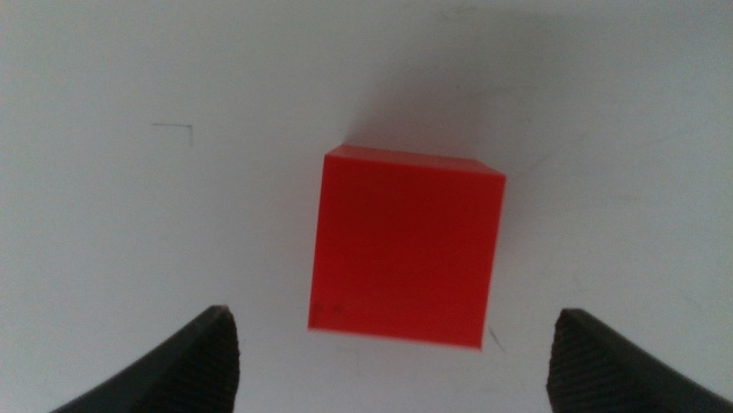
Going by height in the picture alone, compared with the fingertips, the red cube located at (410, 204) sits higher.
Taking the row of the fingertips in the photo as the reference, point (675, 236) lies above it.
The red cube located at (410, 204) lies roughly 4 cm from the fingertips.
